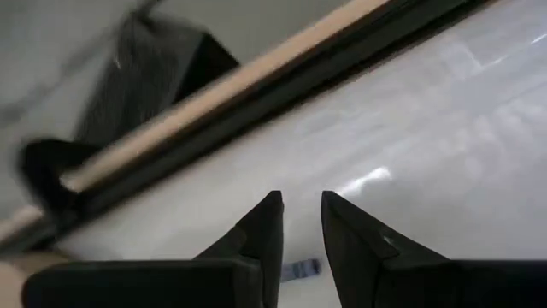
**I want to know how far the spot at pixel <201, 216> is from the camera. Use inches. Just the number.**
8.5

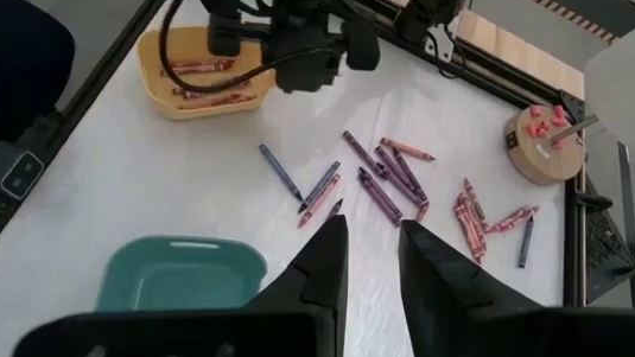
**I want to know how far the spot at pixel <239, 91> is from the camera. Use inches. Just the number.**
20.7

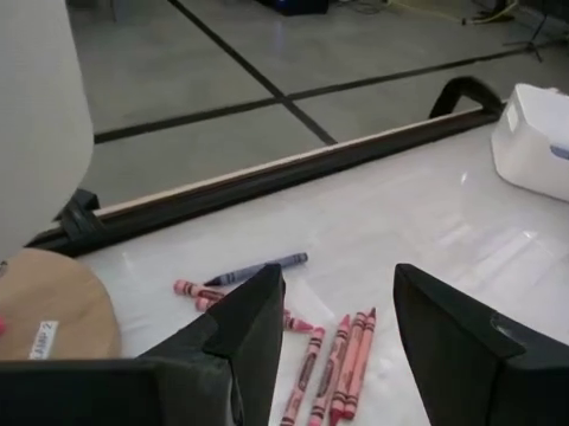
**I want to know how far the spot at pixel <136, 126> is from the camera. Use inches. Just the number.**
66.9

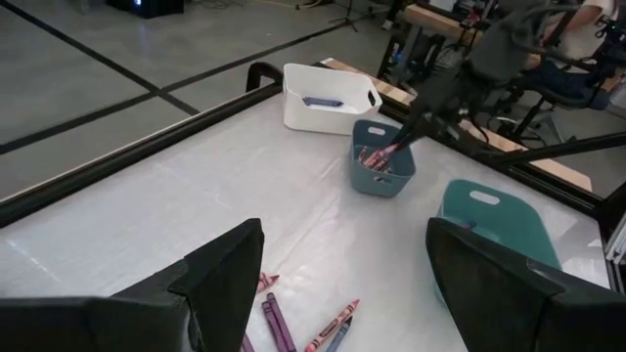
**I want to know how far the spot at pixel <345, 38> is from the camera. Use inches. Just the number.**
124.2

